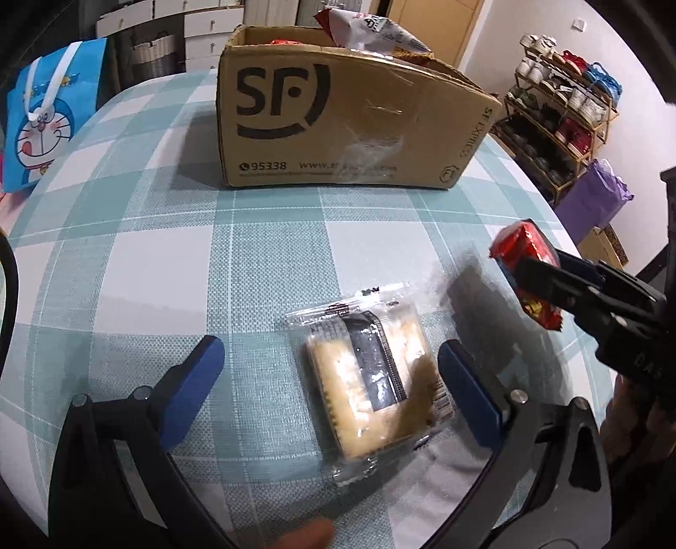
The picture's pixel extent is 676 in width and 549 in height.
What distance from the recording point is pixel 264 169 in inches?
8.12

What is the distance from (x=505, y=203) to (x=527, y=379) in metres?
0.239

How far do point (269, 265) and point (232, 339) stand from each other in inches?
2.42

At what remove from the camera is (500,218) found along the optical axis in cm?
27.1

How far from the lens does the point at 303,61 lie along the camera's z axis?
129 mm

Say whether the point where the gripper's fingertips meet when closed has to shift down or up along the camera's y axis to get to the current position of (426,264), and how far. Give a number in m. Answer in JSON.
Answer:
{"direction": "up", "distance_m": 0.036}

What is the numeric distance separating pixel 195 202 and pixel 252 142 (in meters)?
0.081

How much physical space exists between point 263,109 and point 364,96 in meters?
0.074

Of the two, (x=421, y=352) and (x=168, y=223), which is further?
(x=168, y=223)

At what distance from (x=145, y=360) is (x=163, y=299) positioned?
4.7cm

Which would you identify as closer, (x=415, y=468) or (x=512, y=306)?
(x=415, y=468)

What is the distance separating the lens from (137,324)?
0.474 ft

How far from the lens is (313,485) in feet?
0.374

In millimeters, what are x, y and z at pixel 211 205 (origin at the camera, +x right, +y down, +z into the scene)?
(-106, -55, 213)

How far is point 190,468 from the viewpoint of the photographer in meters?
0.103

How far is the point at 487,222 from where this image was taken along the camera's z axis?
260 millimetres

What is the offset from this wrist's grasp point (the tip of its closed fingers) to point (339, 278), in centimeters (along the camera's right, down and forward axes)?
(0.7, -2.6, 6.1)

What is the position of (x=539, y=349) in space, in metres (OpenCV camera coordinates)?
(0.201, 0.081, 0.180)

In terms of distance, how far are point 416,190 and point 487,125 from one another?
108mm

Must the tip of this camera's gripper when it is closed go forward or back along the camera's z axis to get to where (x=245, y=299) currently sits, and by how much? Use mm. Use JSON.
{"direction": "forward", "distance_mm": 41}

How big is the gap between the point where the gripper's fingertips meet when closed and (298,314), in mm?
45

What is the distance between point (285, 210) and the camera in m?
0.218

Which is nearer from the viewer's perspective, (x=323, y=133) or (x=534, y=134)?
(x=323, y=133)

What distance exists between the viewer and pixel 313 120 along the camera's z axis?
0.568 ft

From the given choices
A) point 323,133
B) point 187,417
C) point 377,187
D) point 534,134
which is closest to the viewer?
point 187,417

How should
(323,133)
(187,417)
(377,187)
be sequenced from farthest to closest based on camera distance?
(377,187), (323,133), (187,417)

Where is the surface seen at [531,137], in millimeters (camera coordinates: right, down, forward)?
(1682, -1069, 1481)
